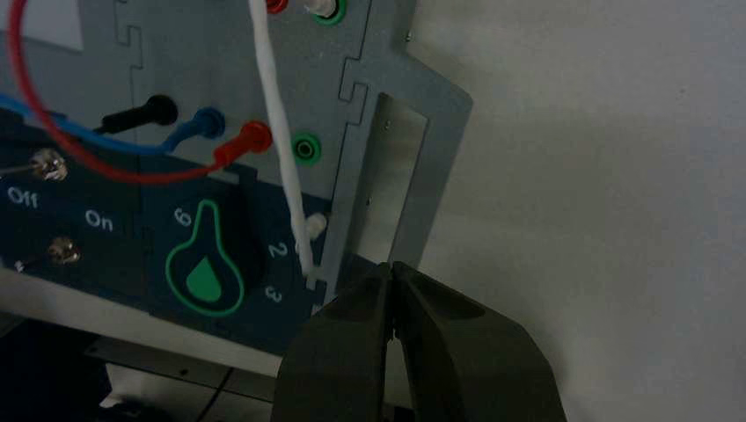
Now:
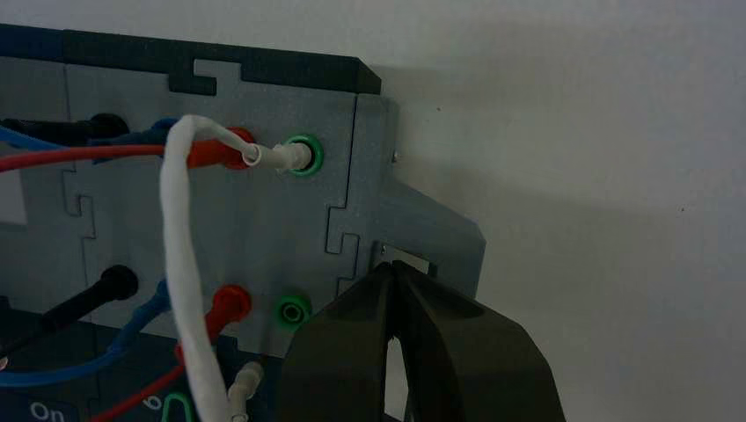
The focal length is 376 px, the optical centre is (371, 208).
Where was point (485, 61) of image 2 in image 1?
out of view
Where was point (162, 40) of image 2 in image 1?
out of view
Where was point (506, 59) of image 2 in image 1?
out of view
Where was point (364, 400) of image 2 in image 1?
on the gripper
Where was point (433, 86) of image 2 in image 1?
out of view
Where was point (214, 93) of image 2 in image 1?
out of view
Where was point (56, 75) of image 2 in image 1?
out of view
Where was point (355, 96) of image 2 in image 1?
out of view
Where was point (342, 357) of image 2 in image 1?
on the gripper
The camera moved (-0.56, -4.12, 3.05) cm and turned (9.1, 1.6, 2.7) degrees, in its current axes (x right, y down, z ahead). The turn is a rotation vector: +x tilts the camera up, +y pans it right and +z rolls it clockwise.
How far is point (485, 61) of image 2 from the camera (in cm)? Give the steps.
In image 1: out of view, so can't triangulate
Depth by eye ~ 11.1 cm
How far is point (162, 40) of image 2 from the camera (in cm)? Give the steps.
In image 1: out of view, so can't triangulate
Depth by eye ~ 10.7 cm
